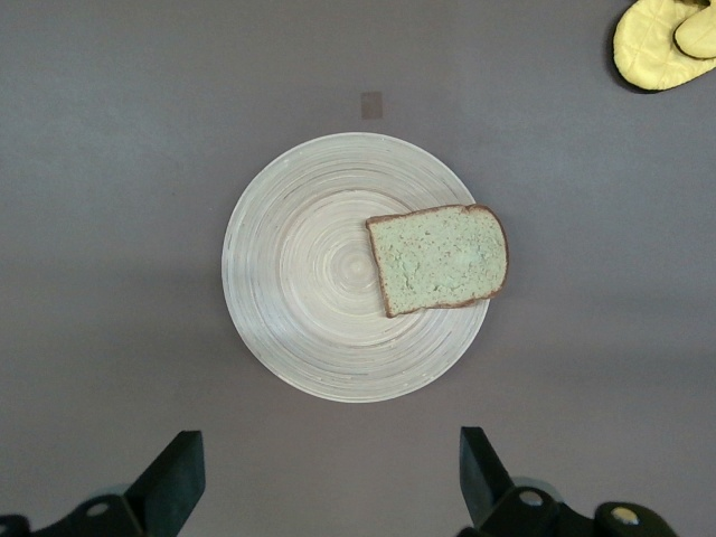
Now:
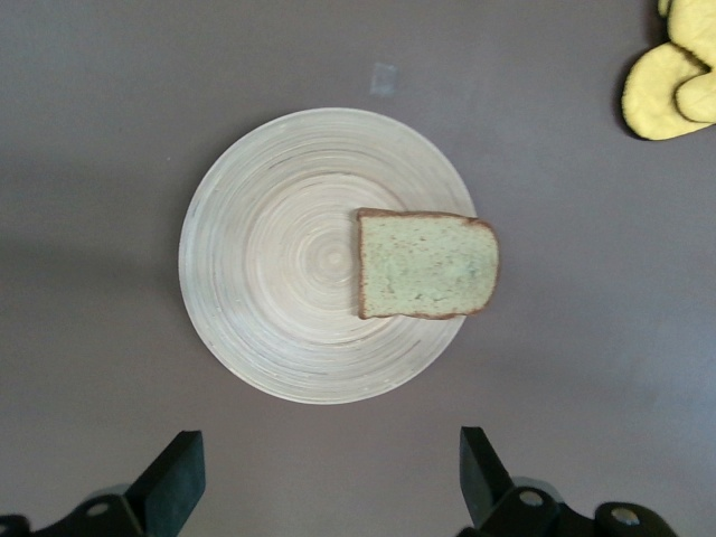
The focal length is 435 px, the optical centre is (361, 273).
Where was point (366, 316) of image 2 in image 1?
[392, 314]
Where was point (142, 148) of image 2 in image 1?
[188, 203]
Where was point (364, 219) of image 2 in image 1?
[372, 226]
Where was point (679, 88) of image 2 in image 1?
[677, 31]
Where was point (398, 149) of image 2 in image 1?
[390, 158]
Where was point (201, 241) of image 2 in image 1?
[240, 268]
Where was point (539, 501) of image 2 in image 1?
on the gripper
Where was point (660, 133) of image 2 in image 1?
[670, 81]
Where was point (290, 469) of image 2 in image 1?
[355, 473]
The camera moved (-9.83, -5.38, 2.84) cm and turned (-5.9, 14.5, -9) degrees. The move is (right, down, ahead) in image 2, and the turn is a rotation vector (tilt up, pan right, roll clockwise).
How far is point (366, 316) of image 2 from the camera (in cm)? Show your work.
In image 1: (392, 314)
Lens distortion: small
Without the rotation = (392, 314) rotated by (5.9, -14.5, 9) degrees = (278, 265)
Parallax in x = 278 - 366 = -88 px
Pixels from centre = 278 - 361 = -83 px
Depth = (focal length * move right - pixels from centre * move ahead) / parallax = (435 * (-9.83) - (-83) * 2.84) / (-88) = (-4276.05 - (-235.72)) / (-88) = -4040.33 / (-88) = 45.9 cm
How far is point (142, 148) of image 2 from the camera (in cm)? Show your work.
In image 1: (188, 203)
Lens distortion: small
Without the rotation = (188, 203) rotated by (5.9, -14.5, 9) degrees = (56, 101)
Parallax in x = 56 - 142 = -86 px
Pixels from centre = 56 - 361 = -305 px
Depth = (focal length * move right - pixels from centre * move ahead) / parallax = (435 * (-9.83) - (-305) * 2.84) / (-86) = (-4276.05 - (-866.2)) / (-86) = -3409.85 / (-86) = 39.6 cm
